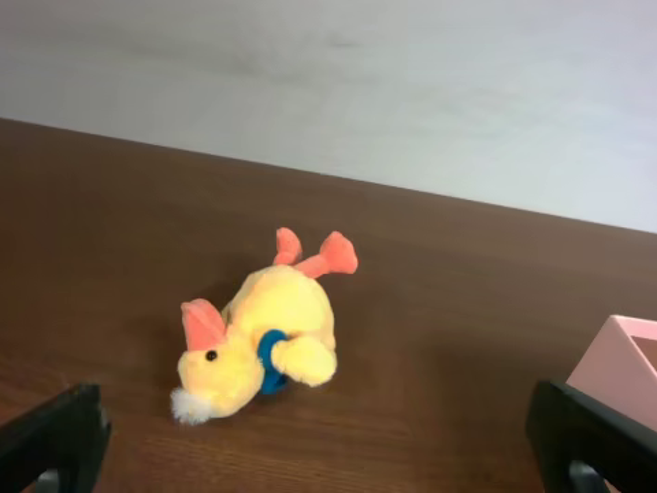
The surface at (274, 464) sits 10 inches from the camera.
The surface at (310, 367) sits 10 inches from the camera.
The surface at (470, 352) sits 14 inches from the camera.
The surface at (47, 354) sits 11 inches from the camera.
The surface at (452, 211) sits 23 inches from the camera.
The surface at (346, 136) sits 23 inches from the camera.
